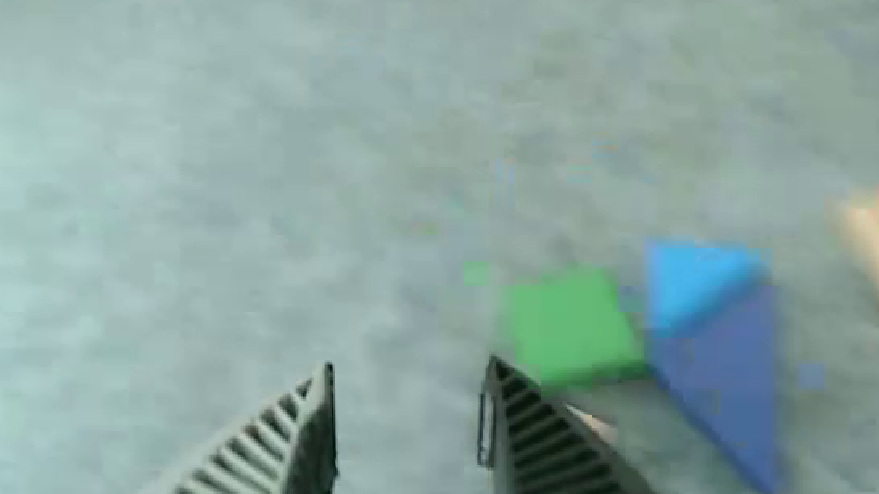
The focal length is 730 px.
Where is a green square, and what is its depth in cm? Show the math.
Pixel: (573, 325)
Opposite edges: (512, 343), (626, 317)
Size in pixels = √((626 − 512)² + (343 − 317)²) = 117 px
Real size ≈ 3.3 cm
Depth = focal length × real size ÷ size in pixels = 730 × 3.3 ÷ 117 = 20.6 cm
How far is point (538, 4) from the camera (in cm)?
29.4
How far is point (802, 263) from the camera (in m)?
0.218
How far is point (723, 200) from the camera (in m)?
0.233
